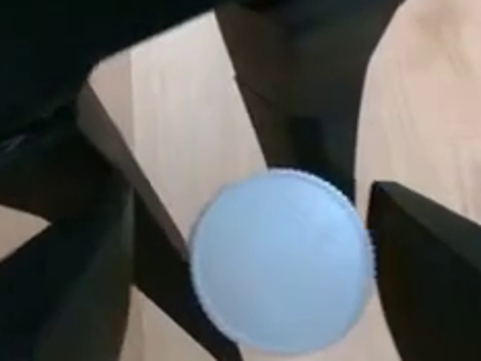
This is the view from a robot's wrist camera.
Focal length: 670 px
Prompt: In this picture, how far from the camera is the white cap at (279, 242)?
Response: I'd say 3.8 inches.

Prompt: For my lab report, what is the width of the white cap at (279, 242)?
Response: Approximately 1.0 inches.

